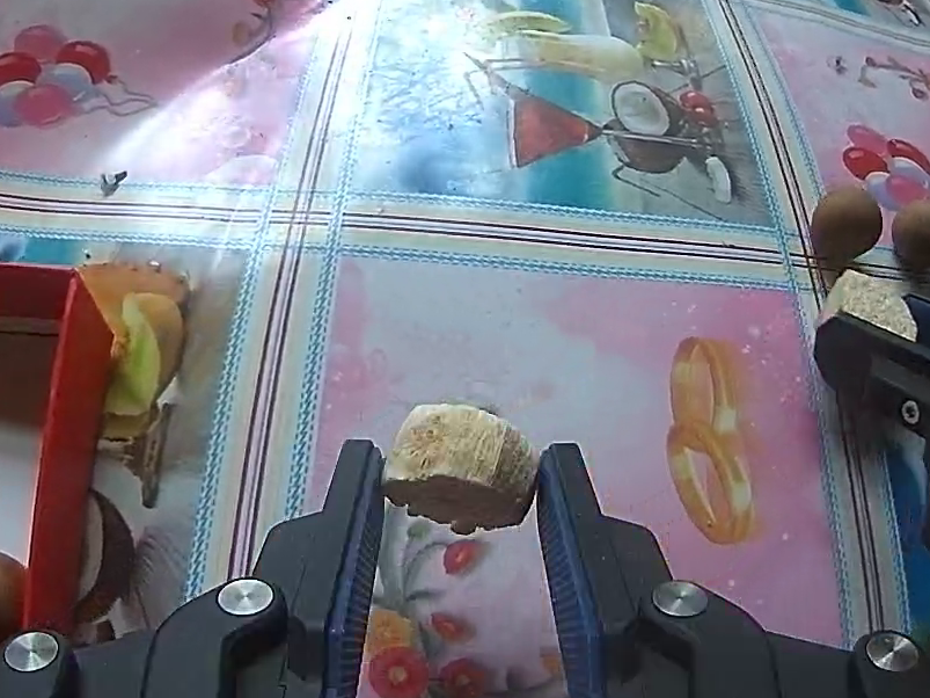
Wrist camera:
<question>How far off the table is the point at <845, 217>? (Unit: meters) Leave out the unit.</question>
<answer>0.017</answer>
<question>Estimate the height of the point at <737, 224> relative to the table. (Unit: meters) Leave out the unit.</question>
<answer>0.000</answer>
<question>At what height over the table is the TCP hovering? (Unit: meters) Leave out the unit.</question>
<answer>0.024</answer>
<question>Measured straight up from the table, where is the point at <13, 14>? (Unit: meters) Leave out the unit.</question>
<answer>0.023</answer>
